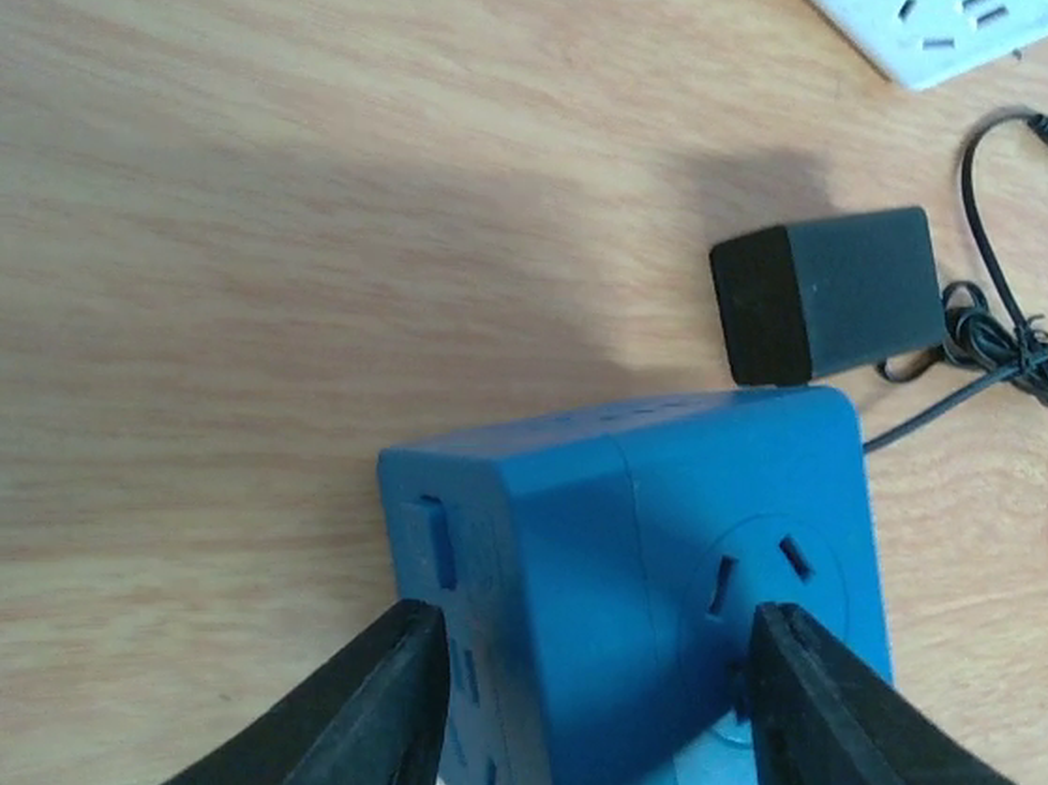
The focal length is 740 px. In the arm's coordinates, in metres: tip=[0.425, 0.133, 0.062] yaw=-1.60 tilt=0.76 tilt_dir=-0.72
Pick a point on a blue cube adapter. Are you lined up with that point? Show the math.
Blue cube adapter: at (638, 577)
Where the gripper would land, going straight down: (598, 642)
Offset right in the picture ≈ -0.003 m
Offset up in the picture ≈ 0.010 m
Picture right, in the arm's axes = (cos(yaw), sin(yaw)) = (cos(-1.60), sin(-1.60)) = (-0.029, -1.000)
Picture up, in the arm's axes = (-sin(yaw), cos(yaw)) = (1.000, -0.029)
Move = offset right * picture right + offset up * picture up = -0.003 * (-0.029, -1.000) + 0.010 * (1.000, -0.029) = (0.010, 0.003) m
Goal = tip + move = (0.425, 0.133) + (0.010, 0.003) = (0.435, 0.136) m
Length of the move = sqrt(0.010^2 + 0.003^2) = 0.010 m
Lined up (within 0.02 m)? 0.010 < 0.02, so yes
